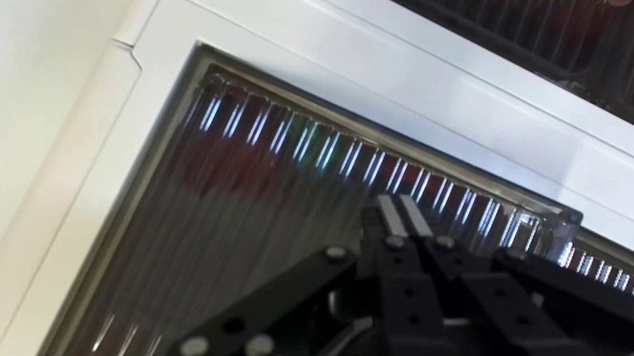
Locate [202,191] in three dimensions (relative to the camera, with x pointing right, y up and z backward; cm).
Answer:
(-5.7, -0.7, -20.8)

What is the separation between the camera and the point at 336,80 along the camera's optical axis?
0.702 feet

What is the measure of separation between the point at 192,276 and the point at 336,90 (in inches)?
4.65

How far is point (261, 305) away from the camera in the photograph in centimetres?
9.8

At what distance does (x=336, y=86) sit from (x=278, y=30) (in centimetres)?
4.0

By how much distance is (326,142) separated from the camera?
8.47 inches

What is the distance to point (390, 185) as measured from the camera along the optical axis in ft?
0.711

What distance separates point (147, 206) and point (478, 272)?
0.156 metres

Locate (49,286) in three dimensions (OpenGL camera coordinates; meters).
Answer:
(-0.116, -0.047, -0.181)

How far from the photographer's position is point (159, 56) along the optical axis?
197 mm

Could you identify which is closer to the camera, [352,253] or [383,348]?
[383,348]

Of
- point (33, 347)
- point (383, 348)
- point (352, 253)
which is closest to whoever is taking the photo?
point (383, 348)

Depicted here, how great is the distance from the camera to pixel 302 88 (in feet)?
0.696

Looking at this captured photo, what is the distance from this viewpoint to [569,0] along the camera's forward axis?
9.50 inches

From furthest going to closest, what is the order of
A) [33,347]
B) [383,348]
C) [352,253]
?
[33,347]
[352,253]
[383,348]

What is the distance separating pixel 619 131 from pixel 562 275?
158 mm

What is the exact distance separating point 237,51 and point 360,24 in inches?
2.57

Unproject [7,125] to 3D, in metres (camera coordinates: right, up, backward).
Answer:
(-0.162, 0.027, -0.218)

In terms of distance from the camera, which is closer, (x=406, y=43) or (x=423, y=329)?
(x=423, y=329)

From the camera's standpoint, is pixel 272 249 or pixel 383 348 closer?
pixel 383 348

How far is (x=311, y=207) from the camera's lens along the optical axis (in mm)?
214

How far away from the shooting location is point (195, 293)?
0.677 feet

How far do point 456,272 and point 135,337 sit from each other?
162 millimetres
